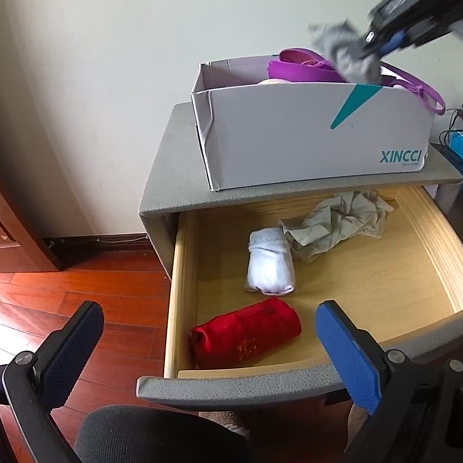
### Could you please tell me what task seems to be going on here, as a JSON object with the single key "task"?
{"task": "sorting cloth items between a box and an open drawer"}

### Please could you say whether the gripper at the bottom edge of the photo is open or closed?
The gripper at the bottom edge is open, with its two fingers wide apart.

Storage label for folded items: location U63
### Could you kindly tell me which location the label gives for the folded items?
The label gives location U63 for the folded items.

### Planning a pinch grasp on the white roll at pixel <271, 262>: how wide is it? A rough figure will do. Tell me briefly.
That'd be about 57 mm.

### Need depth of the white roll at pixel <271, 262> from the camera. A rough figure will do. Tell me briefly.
The depth is 309 mm.

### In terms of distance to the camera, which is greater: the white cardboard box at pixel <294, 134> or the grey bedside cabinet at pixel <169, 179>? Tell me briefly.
That's the grey bedside cabinet.

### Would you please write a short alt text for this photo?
An open wooden drawer holds a few fabric items beneath a white box on top of a grey cabinet.

